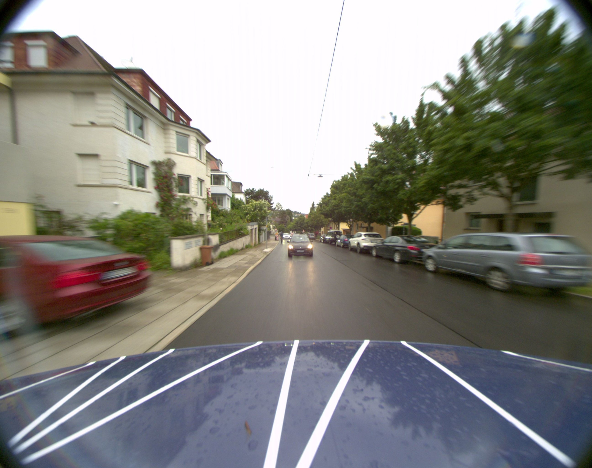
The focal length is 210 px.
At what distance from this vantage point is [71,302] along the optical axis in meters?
2.94

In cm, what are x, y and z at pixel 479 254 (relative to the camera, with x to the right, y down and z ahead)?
(547, 55, 623)

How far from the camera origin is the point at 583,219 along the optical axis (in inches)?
336

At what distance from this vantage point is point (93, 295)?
3.20 metres

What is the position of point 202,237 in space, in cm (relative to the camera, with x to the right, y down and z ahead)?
(-500, 4, 1101)

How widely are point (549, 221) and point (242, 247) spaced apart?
59.9 ft

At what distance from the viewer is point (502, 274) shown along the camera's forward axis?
5.38 metres

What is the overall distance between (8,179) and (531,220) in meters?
19.0

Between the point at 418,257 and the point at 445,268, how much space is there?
7.97ft

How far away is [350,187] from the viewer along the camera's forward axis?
71.3 feet

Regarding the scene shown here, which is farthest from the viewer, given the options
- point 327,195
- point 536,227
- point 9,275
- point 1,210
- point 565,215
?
point 327,195

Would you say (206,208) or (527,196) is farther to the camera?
(206,208)

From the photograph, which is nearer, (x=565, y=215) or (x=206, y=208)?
(x=565, y=215)

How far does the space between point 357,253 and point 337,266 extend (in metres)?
6.60

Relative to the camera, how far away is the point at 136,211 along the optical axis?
1229 cm

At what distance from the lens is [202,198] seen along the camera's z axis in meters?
17.8

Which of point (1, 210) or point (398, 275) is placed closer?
point (1, 210)

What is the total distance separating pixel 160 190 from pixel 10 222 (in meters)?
8.96

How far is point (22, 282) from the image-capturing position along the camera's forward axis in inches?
112

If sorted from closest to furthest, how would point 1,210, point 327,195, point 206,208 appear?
1. point 1,210
2. point 206,208
3. point 327,195

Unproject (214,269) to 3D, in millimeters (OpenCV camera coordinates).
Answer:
(-3686, 1482, 9269)

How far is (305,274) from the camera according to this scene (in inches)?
335

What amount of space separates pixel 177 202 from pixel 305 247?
9.92m
